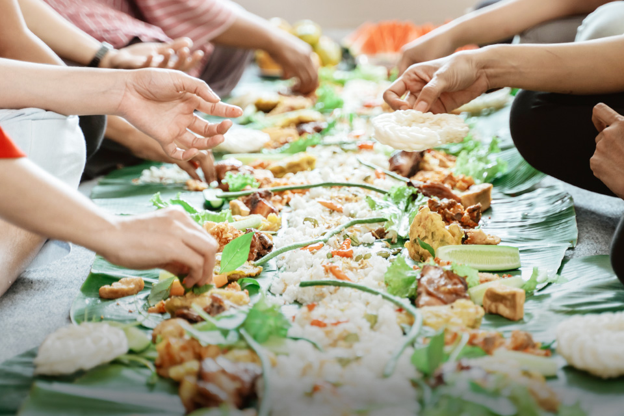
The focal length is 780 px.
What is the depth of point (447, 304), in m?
0.857
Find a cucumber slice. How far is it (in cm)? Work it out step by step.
Location: (481, 257)
Opposite edges: (435, 253), (519, 260)
Apparent span = √((519 - 435)² + (260 - 253)²) = 84 px
Physical span ≈ 10.5 cm
Distance = focal length × physical span / apparent span = 780 × 10.5 / 84 = 97.5 cm
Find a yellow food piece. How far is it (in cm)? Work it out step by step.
Location: (453, 315)
Opposite edges: (422, 316), (484, 314)
Apparent span = √((484 - 422)² + (316 - 314)²) = 62 px
Physical span ≈ 6.7 cm
Distance = focal length × physical span / apparent span = 780 × 6.7 / 62 = 84.3 cm
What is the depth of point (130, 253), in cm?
78.2
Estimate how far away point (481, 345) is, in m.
0.801
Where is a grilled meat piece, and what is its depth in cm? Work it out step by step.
Location: (439, 287)
Opposite edges: (418, 287), (467, 286)
Apparent span = √((467 - 418)² + (287 - 286)²) = 49 px
Physical span ≈ 5.5 cm
Distance = focal length × physical span / apparent span = 780 × 5.5 / 49 = 87.6 cm
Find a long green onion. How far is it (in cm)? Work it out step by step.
Location: (319, 238)
Opposite edges: (253, 262), (381, 216)
Apparent span = √((381 - 253)² + (262 - 216)²) = 136 px
Physical span ≈ 17.6 cm
Distance = focal length × physical span / apparent span = 780 × 17.6 / 136 = 100.9 cm
